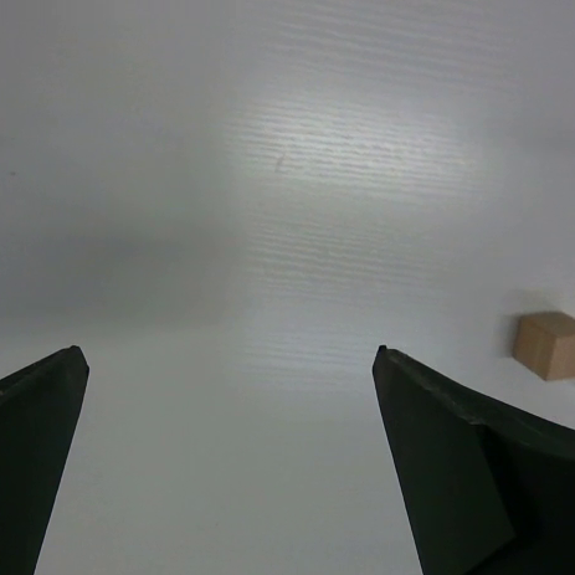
<question>left or right of the jaws: the cube</question>
<answer>Right</answer>
<question>if the hand moves 1.2 in straight ahead, does it still fall short of the cube
Reply YES or NO.</question>
<answer>YES</answer>
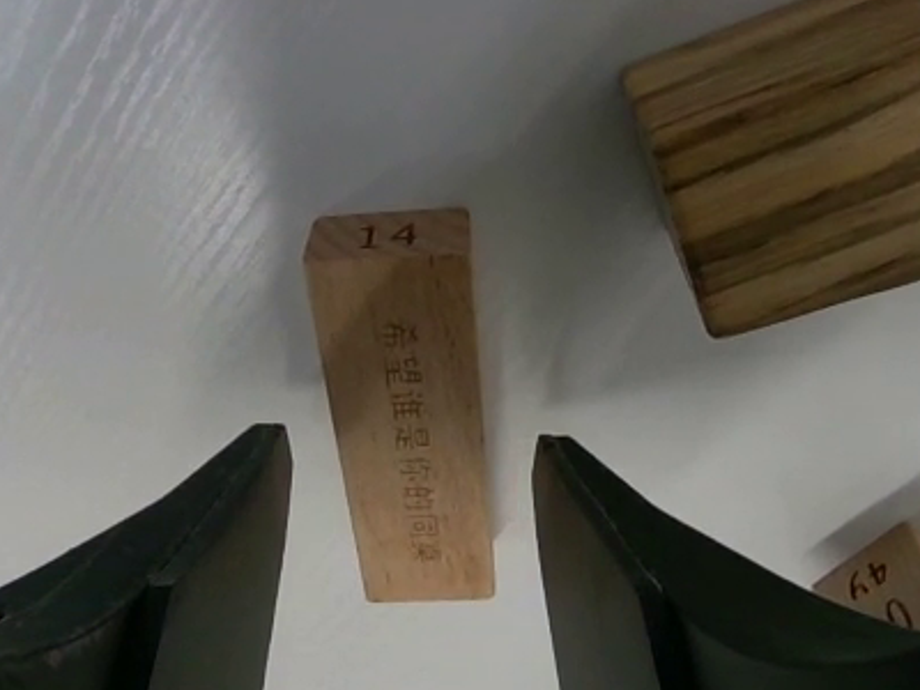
<question>left or right of the jaws: the small numbered block near x=909, y=578</question>
<answer>Right</answer>
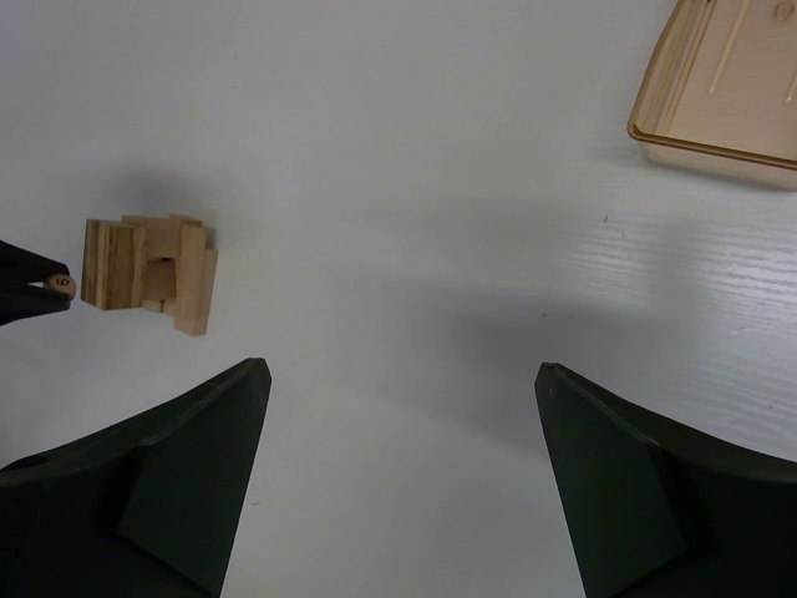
<question>left or right of the jaws: the shallow light-wood tray near x=722, y=89</question>
<answer>Right</answer>
